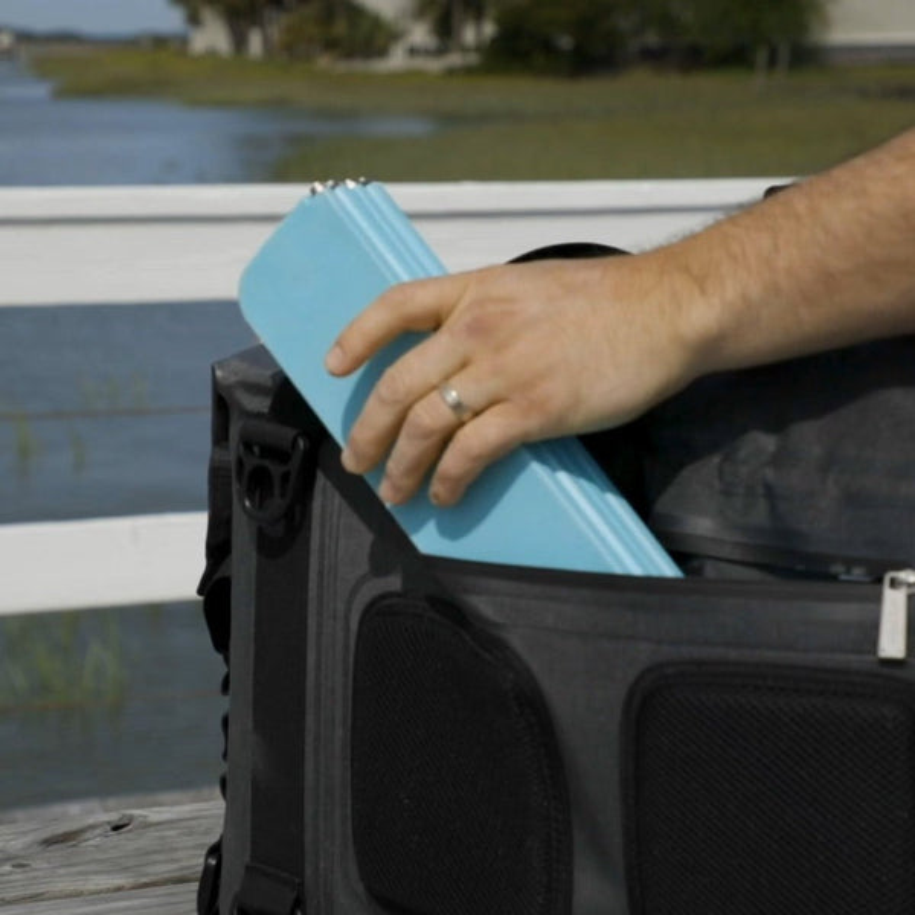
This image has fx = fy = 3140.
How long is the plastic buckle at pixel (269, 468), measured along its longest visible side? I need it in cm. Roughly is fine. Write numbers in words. five centimetres
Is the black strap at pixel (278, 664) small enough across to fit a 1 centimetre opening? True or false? false
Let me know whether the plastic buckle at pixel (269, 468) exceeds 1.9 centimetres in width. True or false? true
